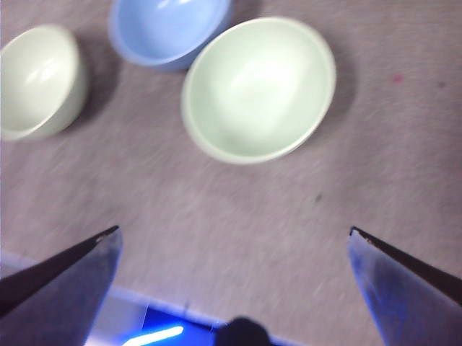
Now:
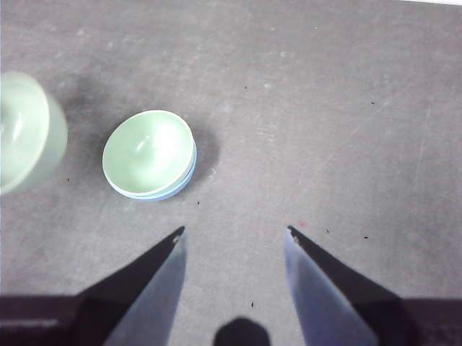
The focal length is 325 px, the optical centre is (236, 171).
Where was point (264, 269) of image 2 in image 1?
[335, 149]
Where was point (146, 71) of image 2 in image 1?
out of view
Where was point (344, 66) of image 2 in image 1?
out of view
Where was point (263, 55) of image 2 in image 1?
out of view
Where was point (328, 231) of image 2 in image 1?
[438, 85]
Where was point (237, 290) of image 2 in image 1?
[296, 179]
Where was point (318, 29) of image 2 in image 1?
out of view
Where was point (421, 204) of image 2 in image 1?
out of view
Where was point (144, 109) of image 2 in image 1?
out of view
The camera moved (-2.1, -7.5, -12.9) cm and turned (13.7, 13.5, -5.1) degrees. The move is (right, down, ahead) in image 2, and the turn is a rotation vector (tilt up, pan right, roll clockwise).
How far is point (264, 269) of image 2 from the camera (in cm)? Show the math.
Match in image 1: (335, 149)
Lens distortion: small
Without the rotation = (335, 149) rotated by (-13.7, -13.5, 5.1) degrees = (254, 232)
Shift in y = 232 - 269 = -37 px
Pixels from centre = 232 - 171 = 61 px
Depth = (focal length * move down - pixels from centre * move ahead) / shift = (325 * (-7.5) - 61 * (-12.9)) / (-37) = (-2437.5 - (-786.9)) / (-37) = -1650.6 / (-37) = 44.6 cm
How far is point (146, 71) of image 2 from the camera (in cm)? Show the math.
Match in image 1: out of view, so can't triangulate
Depth by eye ≈ 61.3 cm
